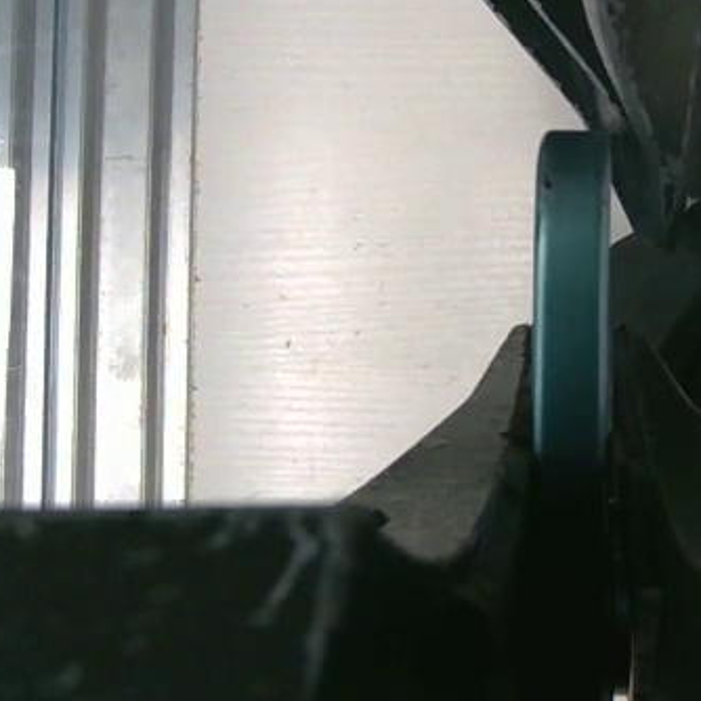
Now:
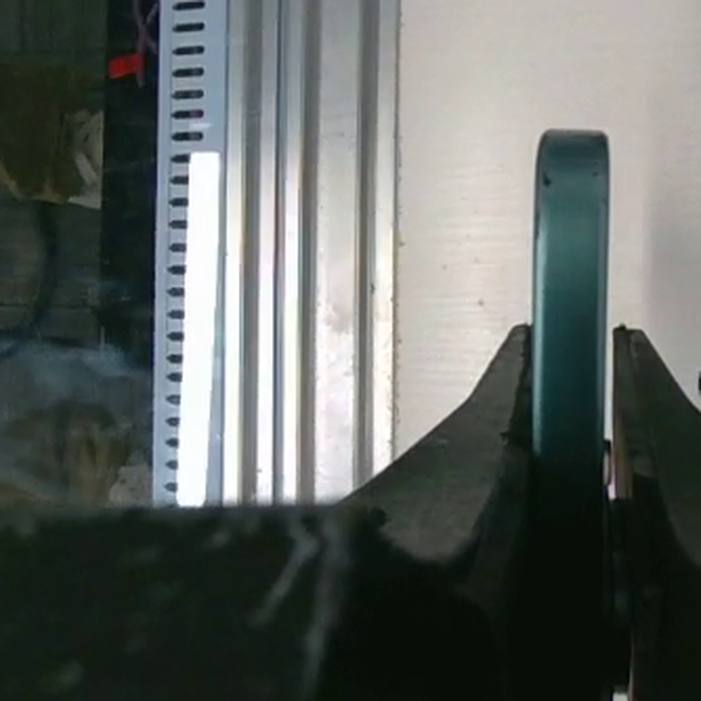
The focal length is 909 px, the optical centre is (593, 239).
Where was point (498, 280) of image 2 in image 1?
[308, 319]
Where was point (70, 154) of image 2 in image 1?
out of view
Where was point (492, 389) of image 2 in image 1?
on the gripper
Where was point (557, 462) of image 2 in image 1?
on the gripper
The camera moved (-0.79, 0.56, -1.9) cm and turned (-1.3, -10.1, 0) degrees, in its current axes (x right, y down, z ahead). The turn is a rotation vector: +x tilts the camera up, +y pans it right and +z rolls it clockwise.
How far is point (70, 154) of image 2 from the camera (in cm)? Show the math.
In image 1: out of view, so can't triangulate
Estimated depth ≈ 97.3 cm
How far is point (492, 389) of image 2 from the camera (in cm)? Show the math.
In image 1: it moves with the camera, so can't triangulate
Estimated depth ≈ 11.2 cm
